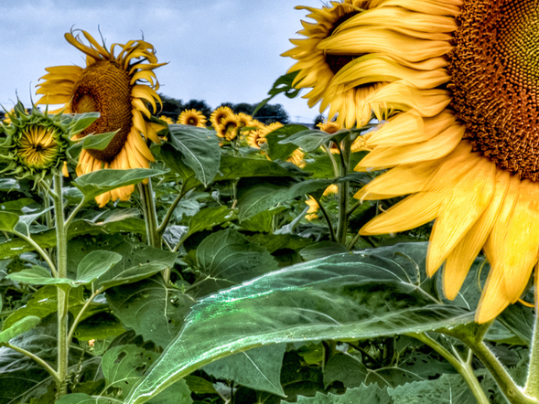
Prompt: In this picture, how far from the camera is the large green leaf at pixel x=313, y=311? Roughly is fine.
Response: About 305 millimetres

